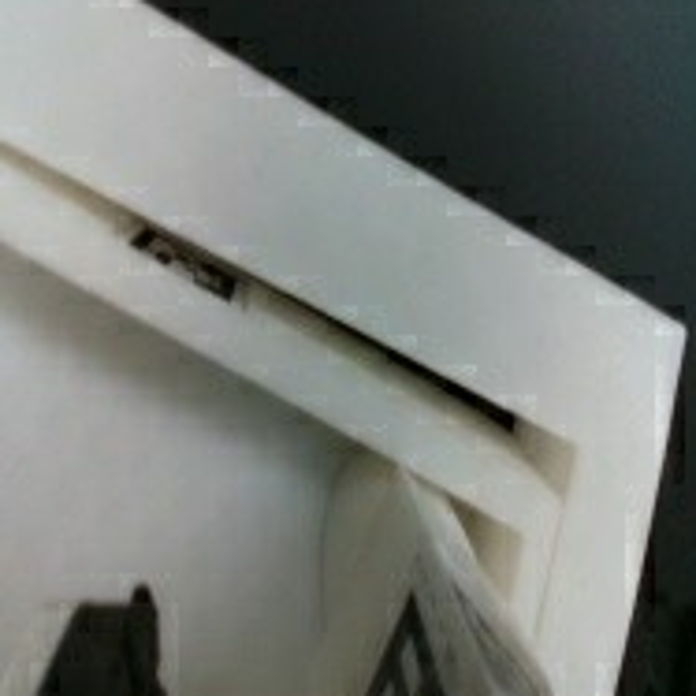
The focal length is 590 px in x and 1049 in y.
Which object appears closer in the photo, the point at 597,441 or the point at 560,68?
the point at 597,441

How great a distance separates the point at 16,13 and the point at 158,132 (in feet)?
0.080

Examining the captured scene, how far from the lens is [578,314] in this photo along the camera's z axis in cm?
11.5

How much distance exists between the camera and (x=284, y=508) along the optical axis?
0.460 feet

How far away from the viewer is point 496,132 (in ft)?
0.457

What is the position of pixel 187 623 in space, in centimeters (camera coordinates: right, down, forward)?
(-3.8, 3.6, 14.0)

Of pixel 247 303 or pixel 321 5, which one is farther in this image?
pixel 321 5

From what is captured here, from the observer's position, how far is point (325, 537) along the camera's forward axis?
141 mm

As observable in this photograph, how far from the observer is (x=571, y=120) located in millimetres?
141

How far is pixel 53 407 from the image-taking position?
5.17 inches

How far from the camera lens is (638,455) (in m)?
0.120

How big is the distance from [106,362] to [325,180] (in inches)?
2.30

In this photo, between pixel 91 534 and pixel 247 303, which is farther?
pixel 91 534

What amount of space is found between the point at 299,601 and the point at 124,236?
0.065 metres

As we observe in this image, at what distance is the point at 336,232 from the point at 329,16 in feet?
0.126

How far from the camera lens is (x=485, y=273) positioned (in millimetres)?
112

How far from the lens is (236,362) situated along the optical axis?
4.29 inches

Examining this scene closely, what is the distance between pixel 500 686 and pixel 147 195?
7.3 cm

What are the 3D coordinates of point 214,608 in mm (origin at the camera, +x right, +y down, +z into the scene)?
(-32, 35, 141)

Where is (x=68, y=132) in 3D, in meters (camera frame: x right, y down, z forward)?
(-0.047, -0.021, 0.101)
